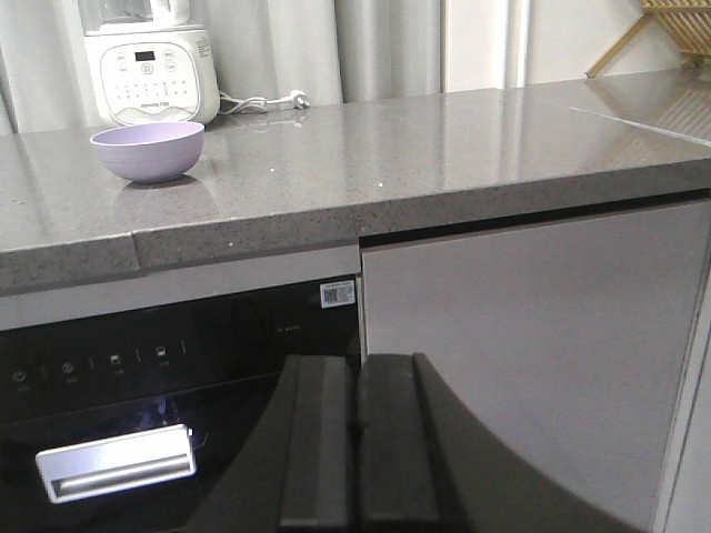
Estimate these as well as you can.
what is distance of the plain grey cabinet door seen at column 522, row 334 to the camera
Report lengths in centimeters.
Answer: 71.3
I want to know how far the point at column 593, row 34 is from the camera. Report lengths in centimeters.
Answer: 125.3
Depth of the point at column 217, row 441 from the viewer (centimeters)?
Answer: 67.1
Tell me the distance from the viewpoint to the silver handle seen at column 117, row 464. Report lengths in centimeters.
Answer: 65.3
